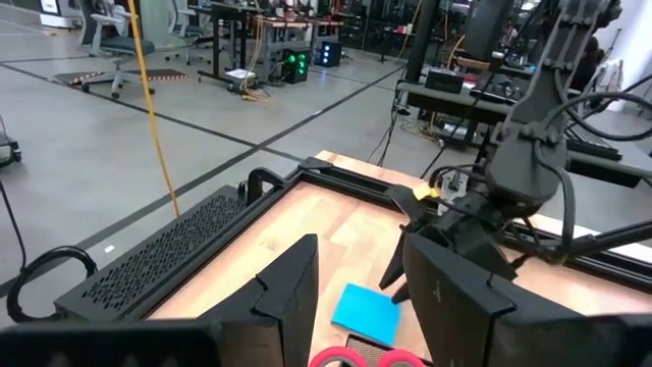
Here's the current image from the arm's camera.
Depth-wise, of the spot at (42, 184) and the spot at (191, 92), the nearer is the spot at (42, 184).
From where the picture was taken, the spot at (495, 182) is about 0.32 m away.
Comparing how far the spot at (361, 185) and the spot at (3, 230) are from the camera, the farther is the spot at (3, 230).
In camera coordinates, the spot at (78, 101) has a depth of 3.14 m.
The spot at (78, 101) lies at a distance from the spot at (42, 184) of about 1.59 m.
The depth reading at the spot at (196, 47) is 5.55 m.
